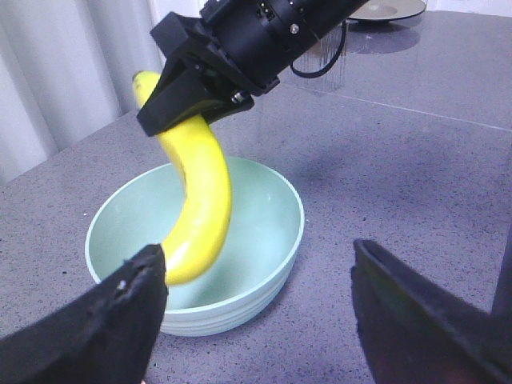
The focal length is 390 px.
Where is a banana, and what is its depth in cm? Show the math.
Position in the image: (193, 244)
Endpoints: (192, 118), (199, 274)
Apparent span = sqrt((199 - 192)^2 + (274 - 118)^2) = 156 px
Actual span: about 11.1 cm
Distance from the camera = focal length * actual span / apparent span = 390 * 11.1 / 156 = 27.8 cm
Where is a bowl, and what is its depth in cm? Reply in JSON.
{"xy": [250, 272], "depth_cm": 40.2}
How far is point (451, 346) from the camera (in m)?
0.063
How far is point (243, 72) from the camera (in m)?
0.266
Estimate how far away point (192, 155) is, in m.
0.280
